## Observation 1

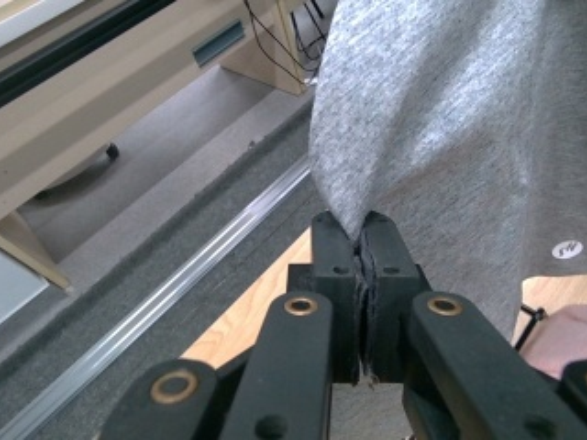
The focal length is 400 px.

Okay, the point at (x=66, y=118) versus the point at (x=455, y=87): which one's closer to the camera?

The point at (x=455, y=87)

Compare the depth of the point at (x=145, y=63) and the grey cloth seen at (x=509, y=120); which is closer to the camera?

The grey cloth seen at (x=509, y=120)

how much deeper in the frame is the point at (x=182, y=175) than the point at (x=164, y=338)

404 mm

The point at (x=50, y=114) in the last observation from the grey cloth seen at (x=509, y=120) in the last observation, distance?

1238 mm

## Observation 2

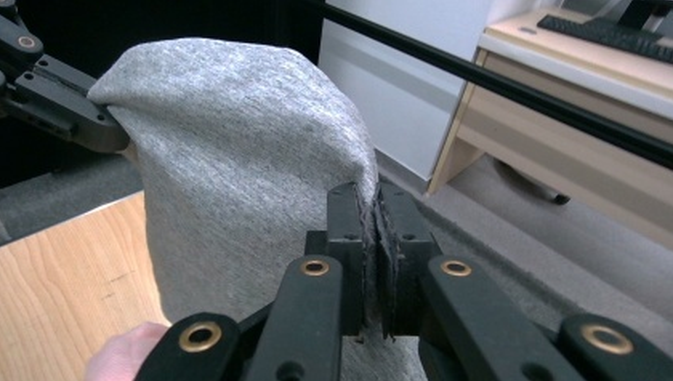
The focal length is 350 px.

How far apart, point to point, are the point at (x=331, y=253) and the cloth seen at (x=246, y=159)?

62 mm

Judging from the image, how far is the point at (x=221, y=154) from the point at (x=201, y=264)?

54 mm

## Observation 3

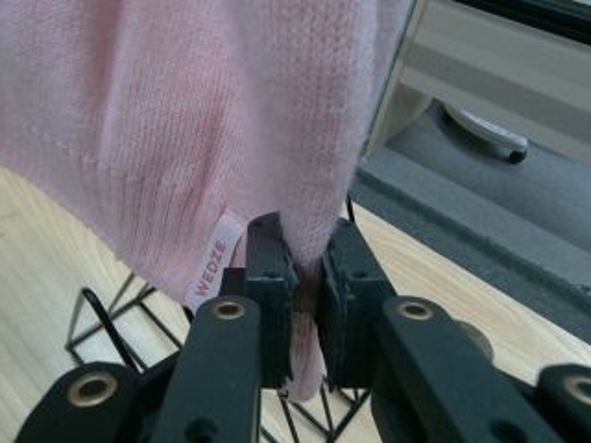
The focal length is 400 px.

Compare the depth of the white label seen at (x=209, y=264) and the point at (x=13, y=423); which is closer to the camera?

The white label seen at (x=209, y=264)

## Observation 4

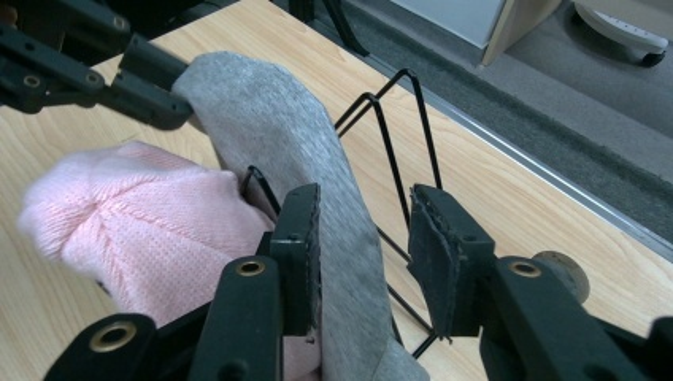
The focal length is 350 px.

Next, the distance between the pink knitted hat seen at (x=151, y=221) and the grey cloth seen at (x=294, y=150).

52 mm

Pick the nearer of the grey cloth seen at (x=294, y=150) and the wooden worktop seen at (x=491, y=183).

The grey cloth

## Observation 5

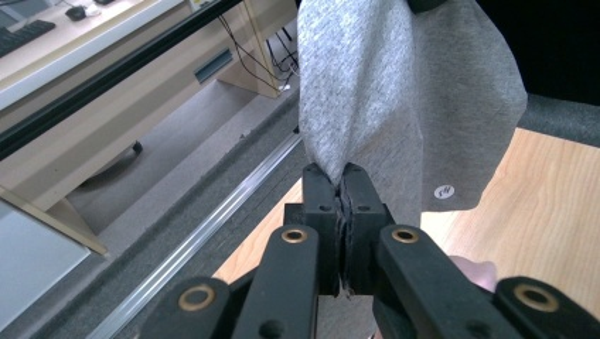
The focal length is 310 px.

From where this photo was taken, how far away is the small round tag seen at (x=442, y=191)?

239 mm

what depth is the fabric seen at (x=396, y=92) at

98 mm

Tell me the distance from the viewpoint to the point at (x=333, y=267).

81 mm

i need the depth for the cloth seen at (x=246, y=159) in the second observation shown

125 mm

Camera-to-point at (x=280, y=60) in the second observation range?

125 mm

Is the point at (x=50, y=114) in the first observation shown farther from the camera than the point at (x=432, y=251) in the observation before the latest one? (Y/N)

Y

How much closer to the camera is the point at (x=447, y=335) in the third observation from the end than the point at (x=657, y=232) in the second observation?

976 mm

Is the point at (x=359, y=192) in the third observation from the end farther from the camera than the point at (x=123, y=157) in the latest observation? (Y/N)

N

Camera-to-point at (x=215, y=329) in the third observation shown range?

64 mm

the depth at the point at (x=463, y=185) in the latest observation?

232 mm

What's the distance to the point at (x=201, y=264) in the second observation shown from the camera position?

151 mm

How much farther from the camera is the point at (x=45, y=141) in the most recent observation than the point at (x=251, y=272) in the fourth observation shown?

964 mm

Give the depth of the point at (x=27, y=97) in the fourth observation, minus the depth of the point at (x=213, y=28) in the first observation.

-1163 mm

